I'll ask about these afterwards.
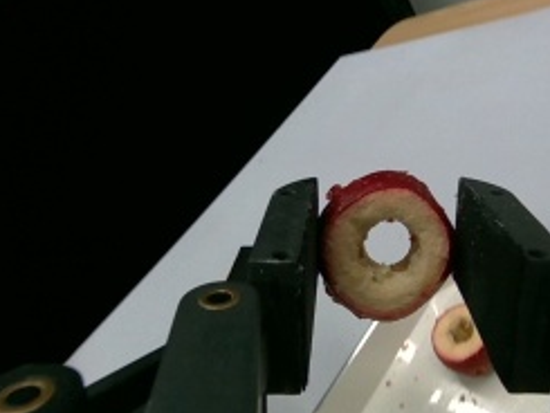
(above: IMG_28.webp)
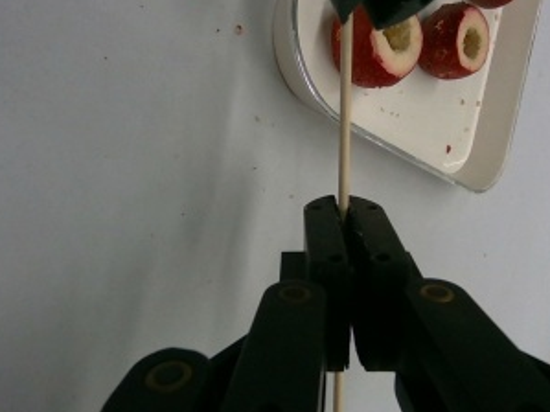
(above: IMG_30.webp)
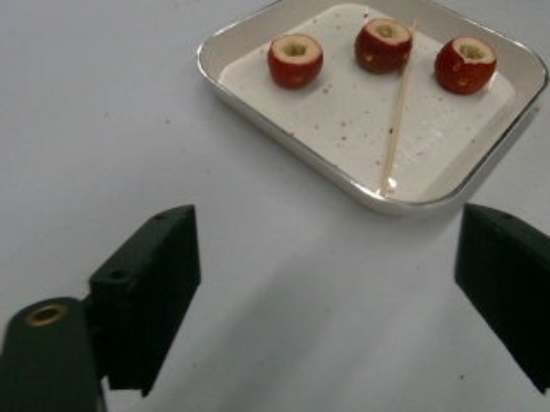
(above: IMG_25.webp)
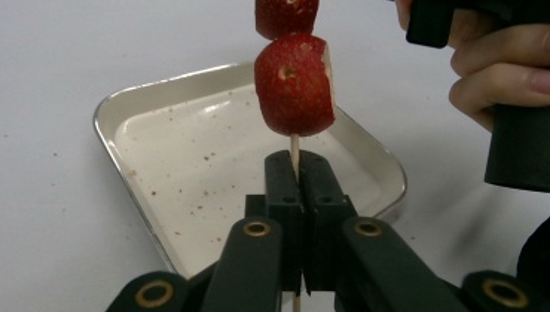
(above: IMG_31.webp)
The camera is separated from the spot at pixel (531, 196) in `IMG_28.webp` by 0.239 m.
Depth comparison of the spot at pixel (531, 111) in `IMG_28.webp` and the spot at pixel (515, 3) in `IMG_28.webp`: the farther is the spot at pixel (515, 3) in `IMG_28.webp`.
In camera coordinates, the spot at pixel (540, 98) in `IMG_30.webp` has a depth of 0.260 m.
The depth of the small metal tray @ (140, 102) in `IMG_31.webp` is 0.207 m.
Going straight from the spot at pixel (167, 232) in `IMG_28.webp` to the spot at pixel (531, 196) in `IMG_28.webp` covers 1.217 m.
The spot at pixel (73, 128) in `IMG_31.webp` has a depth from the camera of 0.194 m.
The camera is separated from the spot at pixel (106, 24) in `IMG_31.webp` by 0.282 m.
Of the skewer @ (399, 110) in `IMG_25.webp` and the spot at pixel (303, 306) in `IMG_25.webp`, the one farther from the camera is the skewer @ (399, 110) in `IMG_25.webp`.
